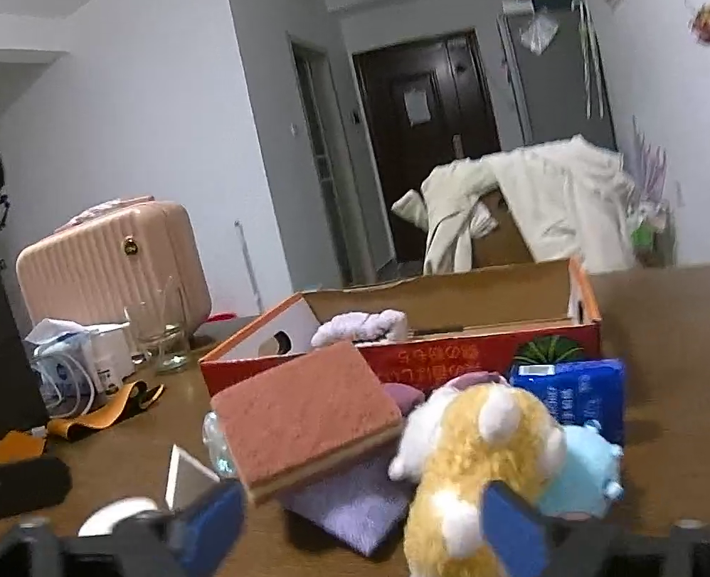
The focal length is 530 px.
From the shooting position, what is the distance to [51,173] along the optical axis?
3.42 metres

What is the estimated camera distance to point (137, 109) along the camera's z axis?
3.10m

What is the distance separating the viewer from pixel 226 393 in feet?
1.02

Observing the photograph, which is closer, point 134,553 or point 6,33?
point 134,553

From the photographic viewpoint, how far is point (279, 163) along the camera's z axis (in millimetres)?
3193

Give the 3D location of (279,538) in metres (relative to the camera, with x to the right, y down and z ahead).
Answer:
(-0.047, 0.150, 0.293)

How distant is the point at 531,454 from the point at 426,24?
5.05 metres

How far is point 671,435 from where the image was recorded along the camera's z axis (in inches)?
11.75

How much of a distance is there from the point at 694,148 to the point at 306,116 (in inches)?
110.73

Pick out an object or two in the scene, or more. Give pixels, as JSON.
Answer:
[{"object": "plush hamster", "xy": [473, 478]}]

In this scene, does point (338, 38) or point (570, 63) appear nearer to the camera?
point (570, 63)

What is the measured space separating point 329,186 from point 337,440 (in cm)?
391.7

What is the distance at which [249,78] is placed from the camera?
293.2 centimetres

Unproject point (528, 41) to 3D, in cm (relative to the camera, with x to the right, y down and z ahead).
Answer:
(100.4, -150.2, 279.2)

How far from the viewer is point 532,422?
0.21 metres

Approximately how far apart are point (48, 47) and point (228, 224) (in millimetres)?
1964

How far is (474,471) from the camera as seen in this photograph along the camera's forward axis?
0.21 metres
